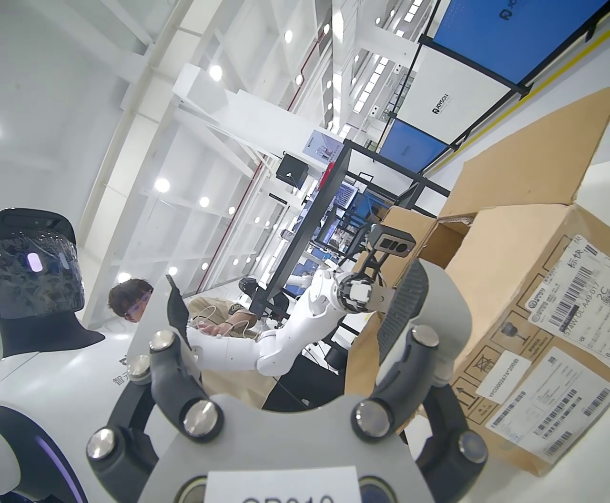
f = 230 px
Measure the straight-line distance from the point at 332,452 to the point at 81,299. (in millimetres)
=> The distance is about 587mm.
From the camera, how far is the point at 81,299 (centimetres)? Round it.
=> It's 44cm away.
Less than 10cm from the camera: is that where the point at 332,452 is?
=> Yep
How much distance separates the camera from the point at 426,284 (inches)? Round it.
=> 3in.
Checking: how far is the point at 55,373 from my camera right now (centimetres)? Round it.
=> 33cm or so.
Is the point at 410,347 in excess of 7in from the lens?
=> Nope
